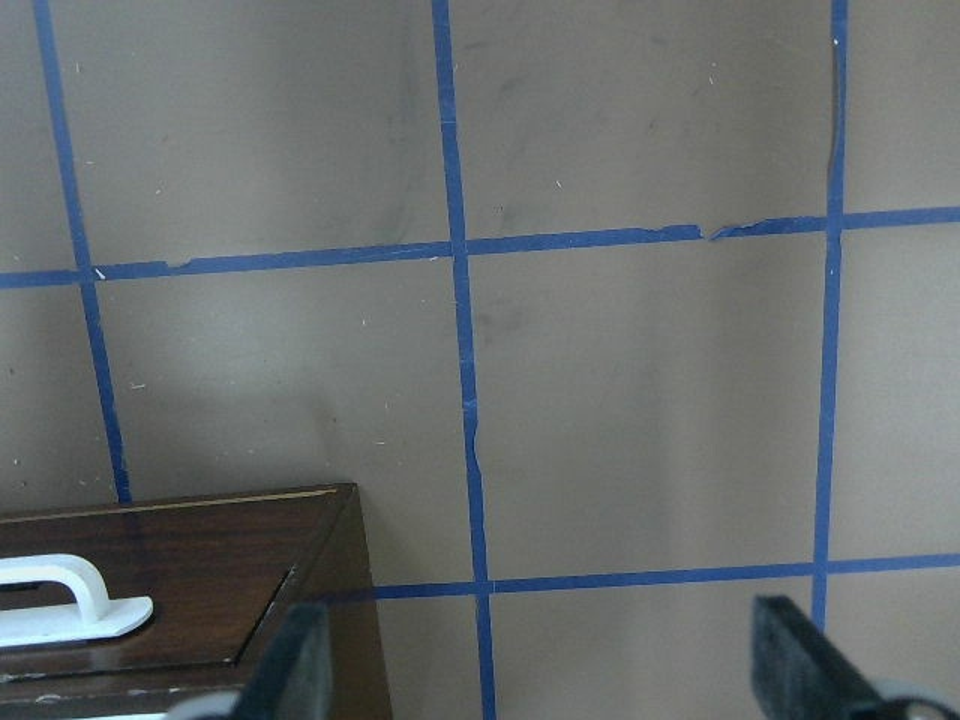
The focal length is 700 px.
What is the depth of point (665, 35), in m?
0.420
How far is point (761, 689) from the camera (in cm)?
14.3
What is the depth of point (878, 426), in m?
0.470
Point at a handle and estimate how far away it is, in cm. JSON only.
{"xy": [98, 615], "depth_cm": 32.1}
